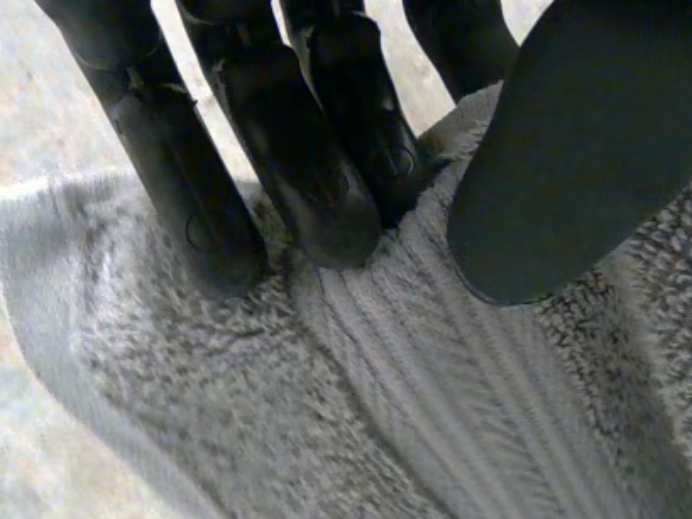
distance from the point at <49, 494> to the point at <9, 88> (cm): 35.0
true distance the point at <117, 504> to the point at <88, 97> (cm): 36.0
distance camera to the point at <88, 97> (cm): 60.6
